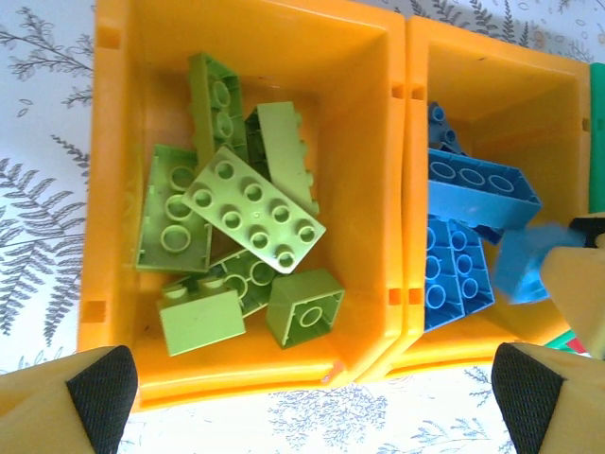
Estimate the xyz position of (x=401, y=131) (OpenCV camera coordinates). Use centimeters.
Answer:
(4.1, -4.1, 15.9)

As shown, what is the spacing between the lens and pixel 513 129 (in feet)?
0.768

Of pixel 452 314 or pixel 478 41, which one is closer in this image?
pixel 478 41

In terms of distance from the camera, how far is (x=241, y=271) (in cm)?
18.1

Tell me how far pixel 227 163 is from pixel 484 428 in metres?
0.268

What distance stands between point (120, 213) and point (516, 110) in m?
0.233

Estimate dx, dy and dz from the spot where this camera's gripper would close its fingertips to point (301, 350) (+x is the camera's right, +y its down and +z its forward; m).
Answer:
(-0.004, 0.027, 0.090)

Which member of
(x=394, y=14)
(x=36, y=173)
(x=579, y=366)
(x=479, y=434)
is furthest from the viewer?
(x=479, y=434)

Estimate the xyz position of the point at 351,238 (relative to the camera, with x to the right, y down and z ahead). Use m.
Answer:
(0.022, 0.006, 0.182)

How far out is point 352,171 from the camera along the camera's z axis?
0.604 ft

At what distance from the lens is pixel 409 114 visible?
0.159m

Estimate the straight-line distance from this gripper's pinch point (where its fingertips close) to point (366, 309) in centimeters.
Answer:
7.8

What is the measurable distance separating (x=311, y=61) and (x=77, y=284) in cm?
16.3

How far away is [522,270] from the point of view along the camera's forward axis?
171 mm

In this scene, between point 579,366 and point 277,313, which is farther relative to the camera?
point 277,313

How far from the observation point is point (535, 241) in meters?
0.173

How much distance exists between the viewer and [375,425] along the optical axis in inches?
9.47

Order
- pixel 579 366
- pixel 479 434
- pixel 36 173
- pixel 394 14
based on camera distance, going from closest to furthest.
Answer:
pixel 579 366 → pixel 394 14 → pixel 36 173 → pixel 479 434

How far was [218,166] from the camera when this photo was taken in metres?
0.164

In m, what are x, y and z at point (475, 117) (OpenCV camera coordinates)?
(0.118, -0.076, 0.254)

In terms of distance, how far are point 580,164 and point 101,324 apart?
0.794ft

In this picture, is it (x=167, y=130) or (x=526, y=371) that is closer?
(x=526, y=371)

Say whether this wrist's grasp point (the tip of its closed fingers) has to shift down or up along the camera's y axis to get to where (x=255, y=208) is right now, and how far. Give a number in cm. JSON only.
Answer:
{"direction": "up", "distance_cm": 4.3}

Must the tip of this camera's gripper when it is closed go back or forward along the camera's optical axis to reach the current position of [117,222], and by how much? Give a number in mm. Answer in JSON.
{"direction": "forward", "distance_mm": 34}

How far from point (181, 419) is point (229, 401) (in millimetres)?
27

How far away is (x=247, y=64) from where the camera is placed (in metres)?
0.188
